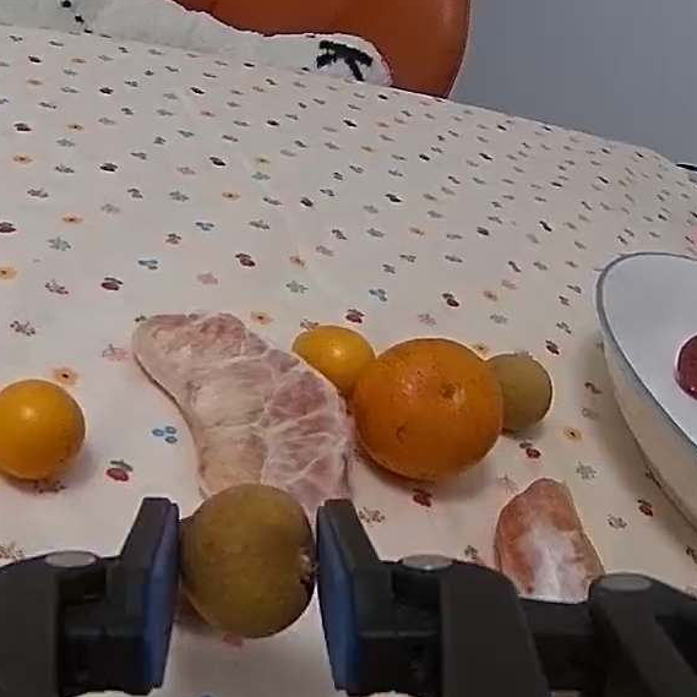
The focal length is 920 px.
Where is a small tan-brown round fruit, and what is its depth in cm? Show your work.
Location: (244, 545)
Edges: (247, 484), (247, 637)
Apparent span = 637 - 484 = 153 px
Physical span ≈ 2.5 cm
Depth = focal length * physical span / apparent span = 920 * 2.5 / 153 = 15.0 cm
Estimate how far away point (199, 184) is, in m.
0.387
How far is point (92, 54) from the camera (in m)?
0.487
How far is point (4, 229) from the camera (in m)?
0.316
